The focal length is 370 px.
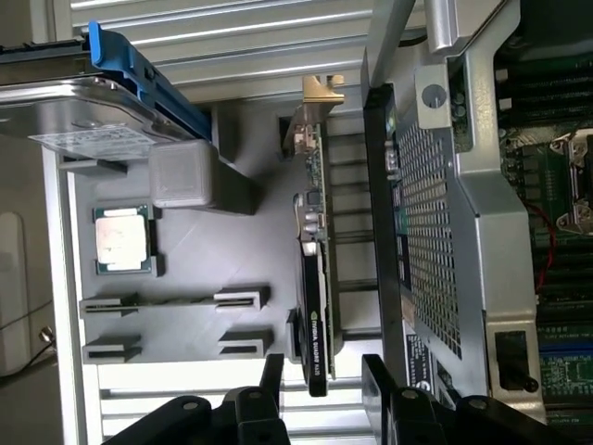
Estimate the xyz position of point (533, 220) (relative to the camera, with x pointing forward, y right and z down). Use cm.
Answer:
(26.0, 17.1, -0.5)

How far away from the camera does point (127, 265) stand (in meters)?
0.292

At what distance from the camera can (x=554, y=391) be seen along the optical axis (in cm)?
26.0

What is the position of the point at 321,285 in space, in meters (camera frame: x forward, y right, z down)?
(0.209, 0.015, 0.033)

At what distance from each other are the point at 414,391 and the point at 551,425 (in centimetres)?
23.8

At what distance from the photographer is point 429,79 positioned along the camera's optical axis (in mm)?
138

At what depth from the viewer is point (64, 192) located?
323mm

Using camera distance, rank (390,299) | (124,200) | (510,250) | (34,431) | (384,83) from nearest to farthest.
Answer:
(510,250) < (384,83) < (390,299) < (124,200) < (34,431)

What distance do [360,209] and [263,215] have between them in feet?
0.258

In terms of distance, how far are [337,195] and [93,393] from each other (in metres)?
0.275

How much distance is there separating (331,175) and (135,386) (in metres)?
0.248

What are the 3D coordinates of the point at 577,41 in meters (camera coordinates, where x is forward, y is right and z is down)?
(0.248, 0.193, -0.127)

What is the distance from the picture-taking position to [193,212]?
30.1cm

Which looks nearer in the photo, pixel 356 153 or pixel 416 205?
pixel 416 205

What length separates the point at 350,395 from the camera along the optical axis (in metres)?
0.296

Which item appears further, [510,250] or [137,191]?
[137,191]

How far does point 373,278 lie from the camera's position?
0.960 feet

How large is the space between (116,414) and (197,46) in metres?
0.328

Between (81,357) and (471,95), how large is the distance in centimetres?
36.2

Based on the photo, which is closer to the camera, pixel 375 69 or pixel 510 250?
pixel 510 250

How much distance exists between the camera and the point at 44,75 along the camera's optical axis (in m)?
0.153

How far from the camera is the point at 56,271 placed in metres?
0.319

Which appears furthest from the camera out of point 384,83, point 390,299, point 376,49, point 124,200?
point 124,200
